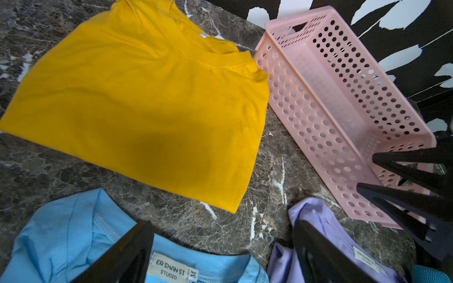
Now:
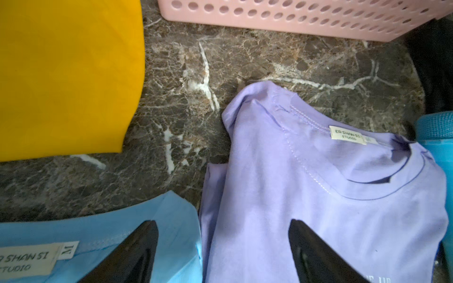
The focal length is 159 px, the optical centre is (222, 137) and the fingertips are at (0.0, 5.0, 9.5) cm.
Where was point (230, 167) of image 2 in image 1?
[295, 254]
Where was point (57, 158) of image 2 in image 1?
[192, 200]
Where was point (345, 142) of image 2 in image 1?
[364, 264]
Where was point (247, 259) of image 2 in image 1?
out of view
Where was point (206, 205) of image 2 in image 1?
[276, 277]
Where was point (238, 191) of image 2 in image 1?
[301, 278]
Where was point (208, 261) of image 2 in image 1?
out of view
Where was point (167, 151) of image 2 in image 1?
[252, 222]
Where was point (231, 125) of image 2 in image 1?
[295, 220]
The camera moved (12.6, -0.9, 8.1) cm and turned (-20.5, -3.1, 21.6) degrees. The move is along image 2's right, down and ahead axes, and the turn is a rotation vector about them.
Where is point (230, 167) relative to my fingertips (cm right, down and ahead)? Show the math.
Same point in image 1: (295, 254)
Lens distortion: small
With the camera's turn undone = (295, 254) rotated by (20.5, 3.1, -21.6) degrees = (319, 155)
Parallax in x = 319 - 230 = 89 px
Pixels from centre = 319 - 222 = 97 px
Depth = (focal length * move right - pixels from centre * move ahead) / parallax = (159 * 12.6 - 97 * 8.1) / 89 = (2003.4 - 785.7) / 89 = 1217.7 / 89 = 13.7 cm
Right of the camera: about 0.6 cm
Down from the camera: about 2.3 cm
From the fingertips = (right, down, depth) - fingertips = (0.6, 2.3, 13.7) - (0.0, 5.0, 9.5) = (0.6, -2.7, 4.2) cm
Between the fingers? no
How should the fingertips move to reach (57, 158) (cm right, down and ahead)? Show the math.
Same point in image 1: (192, 200)
Lens distortion: small
With the camera's turn undone = (192, 200) rotated by (20.5, 3.1, -21.6) degrees = (216, 146)
Parallax in x = 216 - 57 = 159 px
Pixels from centre = 216 - 222 = -6 px
Depth = (focal length * move right - pixels from centre * move ahead) / parallax = (159 * 12.6 - (-6) * 8.1) / 159 = (2003.4 - (-48.6)) / 159 = 2052 / 159 = 12.9 cm
Right of the camera: about -13.5 cm
Down from the camera: about 1.6 cm
From the fingertips = (right, down, depth) - fingertips = (-13.5, 1.6, 12.9) - (0.0, 5.0, 9.5) = (-13.5, -3.4, 3.4) cm
Between the fingers? no
